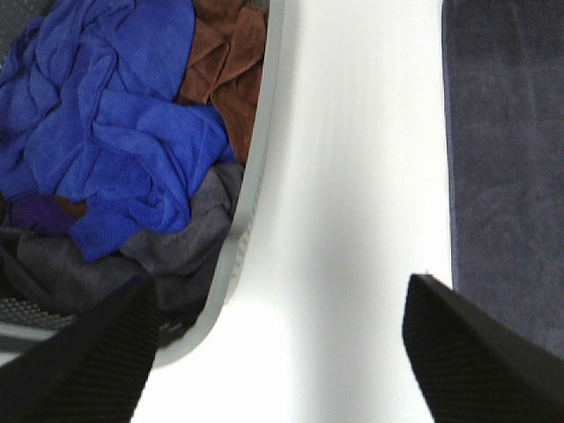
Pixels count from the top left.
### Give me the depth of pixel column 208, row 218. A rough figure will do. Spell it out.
forty centimetres

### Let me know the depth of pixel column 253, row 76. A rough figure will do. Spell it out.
forty-three centimetres

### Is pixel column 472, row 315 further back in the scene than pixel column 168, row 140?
no

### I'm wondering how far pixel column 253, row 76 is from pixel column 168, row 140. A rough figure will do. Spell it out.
eleven centimetres

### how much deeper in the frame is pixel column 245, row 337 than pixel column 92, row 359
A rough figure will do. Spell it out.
thirty-five centimetres

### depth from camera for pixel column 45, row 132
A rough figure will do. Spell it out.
forty-one centimetres

